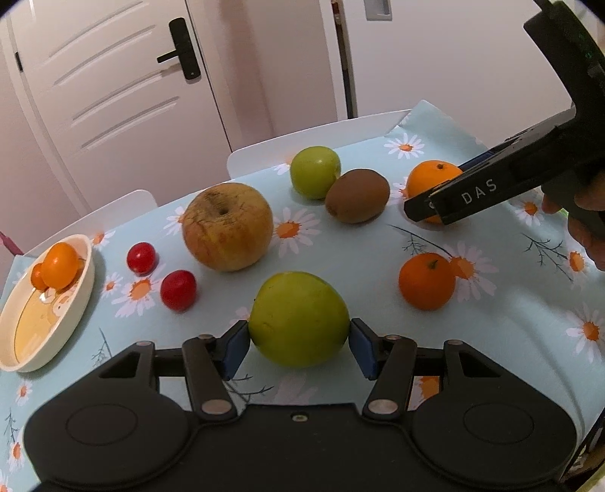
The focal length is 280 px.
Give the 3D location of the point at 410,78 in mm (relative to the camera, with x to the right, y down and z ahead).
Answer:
(189, -311, 379)

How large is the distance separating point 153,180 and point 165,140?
202 mm

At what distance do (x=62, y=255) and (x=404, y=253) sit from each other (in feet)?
1.193

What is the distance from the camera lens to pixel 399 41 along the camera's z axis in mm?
328

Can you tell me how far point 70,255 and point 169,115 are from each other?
3.180 feet

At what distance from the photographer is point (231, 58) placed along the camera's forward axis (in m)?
0.884

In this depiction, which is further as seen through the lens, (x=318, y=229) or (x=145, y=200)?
(x=145, y=200)

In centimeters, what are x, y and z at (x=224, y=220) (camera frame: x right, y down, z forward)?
(-5.5, -3.0, 19.7)

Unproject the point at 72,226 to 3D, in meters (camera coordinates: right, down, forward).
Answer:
(-0.325, -0.050, 0.303)

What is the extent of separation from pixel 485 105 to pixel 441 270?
0.500 metres

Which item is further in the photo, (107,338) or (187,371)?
(107,338)

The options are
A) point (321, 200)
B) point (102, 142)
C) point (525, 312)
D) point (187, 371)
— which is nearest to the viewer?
point (187, 371)

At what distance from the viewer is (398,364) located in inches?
3.24

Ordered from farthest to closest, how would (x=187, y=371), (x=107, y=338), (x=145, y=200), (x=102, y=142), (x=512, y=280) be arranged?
(x=102, y=142), (x=145, y=200), (x=107, y=338), (x=512, y=280), (x=187, y=371)

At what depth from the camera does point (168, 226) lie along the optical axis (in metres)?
0.305

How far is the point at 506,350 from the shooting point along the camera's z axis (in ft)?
0.475

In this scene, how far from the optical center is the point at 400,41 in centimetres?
32.7

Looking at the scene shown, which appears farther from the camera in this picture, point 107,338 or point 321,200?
point 321,200

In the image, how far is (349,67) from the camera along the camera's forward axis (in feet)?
1.156

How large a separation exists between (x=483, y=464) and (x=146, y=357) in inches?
3.94

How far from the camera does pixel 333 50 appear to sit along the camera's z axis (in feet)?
1.058

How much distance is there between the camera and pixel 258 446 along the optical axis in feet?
0.161

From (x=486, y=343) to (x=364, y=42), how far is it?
0.421 metres
